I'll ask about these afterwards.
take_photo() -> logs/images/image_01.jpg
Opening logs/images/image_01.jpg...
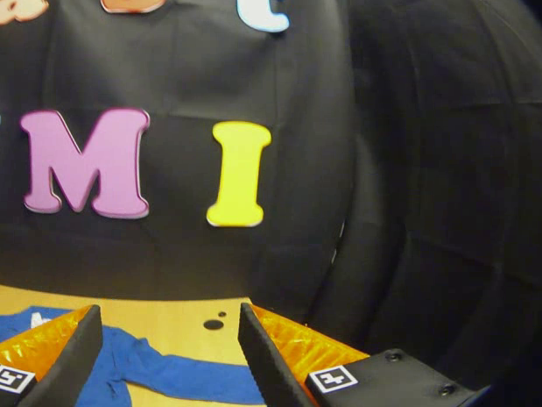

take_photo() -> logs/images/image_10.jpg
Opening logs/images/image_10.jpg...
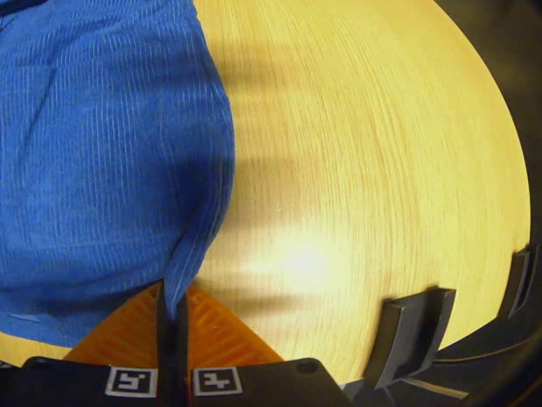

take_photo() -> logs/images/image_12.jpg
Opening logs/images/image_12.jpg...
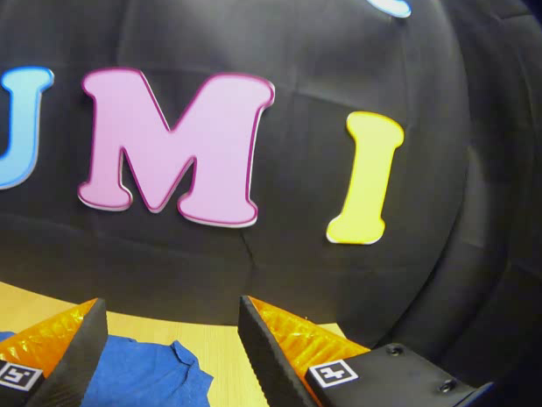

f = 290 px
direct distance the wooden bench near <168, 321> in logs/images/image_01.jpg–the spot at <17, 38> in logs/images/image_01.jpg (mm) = 1046
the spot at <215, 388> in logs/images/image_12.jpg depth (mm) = 432
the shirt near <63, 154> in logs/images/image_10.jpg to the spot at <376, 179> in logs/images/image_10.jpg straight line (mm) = 187
